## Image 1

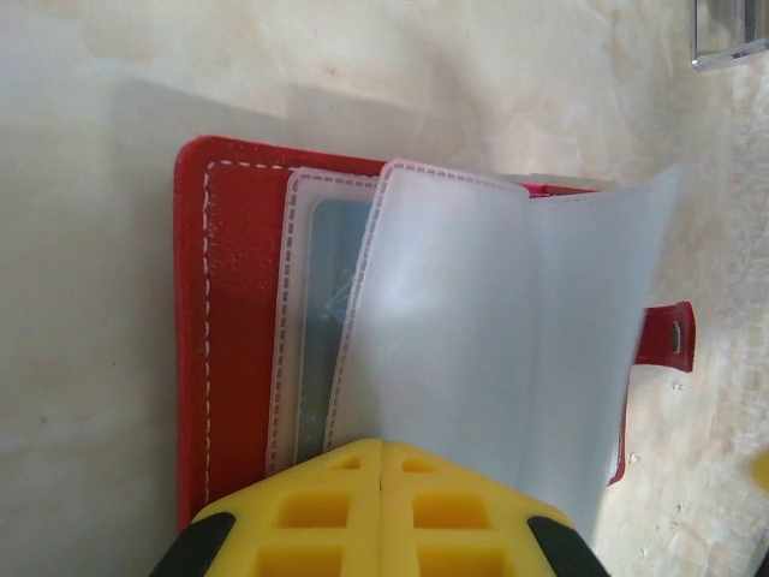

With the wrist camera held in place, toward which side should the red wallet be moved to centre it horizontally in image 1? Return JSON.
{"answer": "right"}
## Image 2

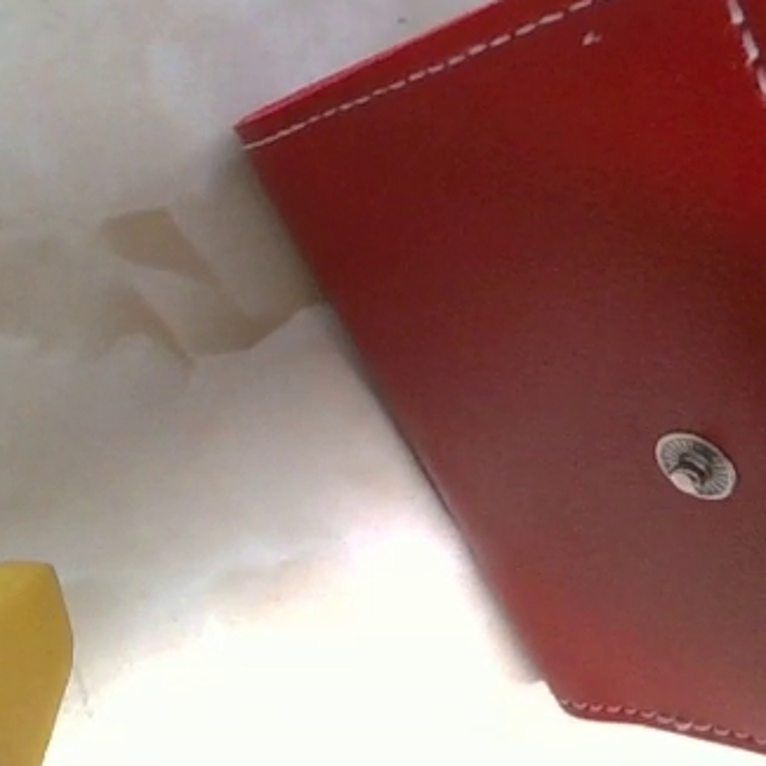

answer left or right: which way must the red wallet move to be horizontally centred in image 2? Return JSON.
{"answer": "left"}
